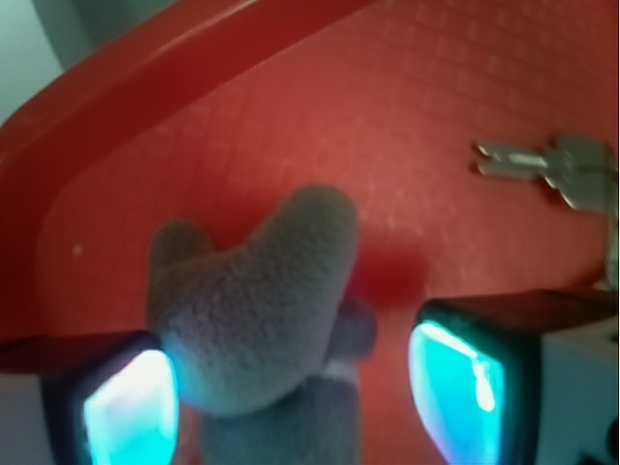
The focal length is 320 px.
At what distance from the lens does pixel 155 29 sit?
72 mm

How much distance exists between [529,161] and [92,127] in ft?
0.40

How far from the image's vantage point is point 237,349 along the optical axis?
0.204ft

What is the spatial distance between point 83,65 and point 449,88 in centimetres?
9.8

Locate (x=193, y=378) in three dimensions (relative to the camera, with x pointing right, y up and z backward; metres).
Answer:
(-0.021, -0.029, -0.064)

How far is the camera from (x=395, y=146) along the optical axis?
0.298 ft

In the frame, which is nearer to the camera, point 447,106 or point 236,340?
point 236,340

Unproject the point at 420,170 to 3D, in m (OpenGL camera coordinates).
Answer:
(0.036, 0.019, -0.091)

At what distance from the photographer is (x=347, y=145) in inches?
3.57

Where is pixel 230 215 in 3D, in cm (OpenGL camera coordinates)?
(-1.8, 0.6, -9.1)

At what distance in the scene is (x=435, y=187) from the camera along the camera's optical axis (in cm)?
9.1

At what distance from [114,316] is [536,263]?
0.13m

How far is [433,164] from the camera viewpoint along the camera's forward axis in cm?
9.1

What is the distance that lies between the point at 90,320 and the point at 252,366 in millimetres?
62

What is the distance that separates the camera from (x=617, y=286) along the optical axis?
9.0 cm

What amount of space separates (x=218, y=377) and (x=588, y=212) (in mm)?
117

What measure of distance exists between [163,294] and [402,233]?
0.07m

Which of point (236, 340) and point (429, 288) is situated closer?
point (236, 340)

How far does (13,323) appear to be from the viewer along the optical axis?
0.289ft

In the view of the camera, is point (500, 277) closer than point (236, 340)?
No

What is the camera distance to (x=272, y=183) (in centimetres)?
9.1
